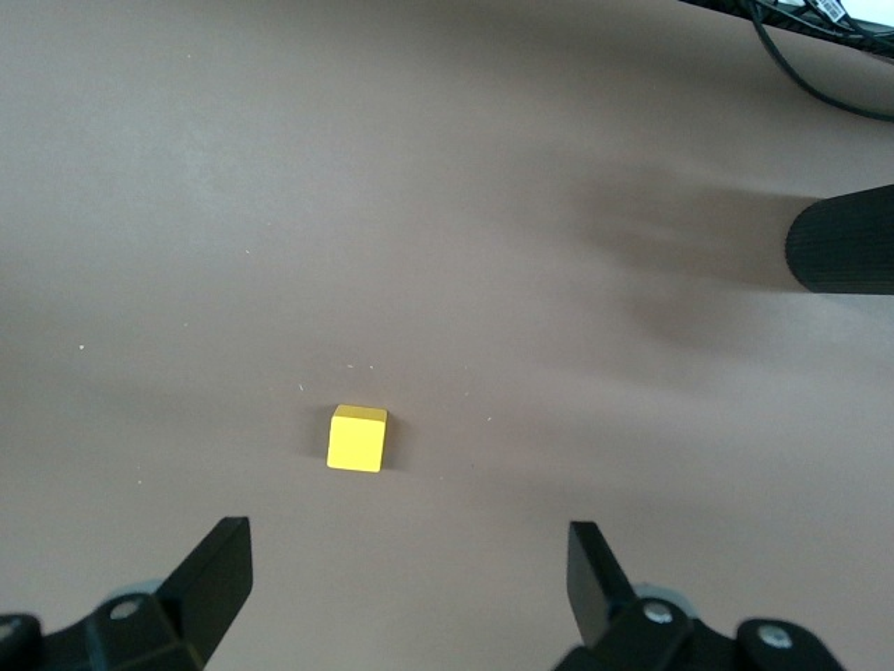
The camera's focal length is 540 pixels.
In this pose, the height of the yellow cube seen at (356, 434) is 6 cm.
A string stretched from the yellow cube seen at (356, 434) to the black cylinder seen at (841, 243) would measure 46 cm.
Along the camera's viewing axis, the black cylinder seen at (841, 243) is 46 cm out.
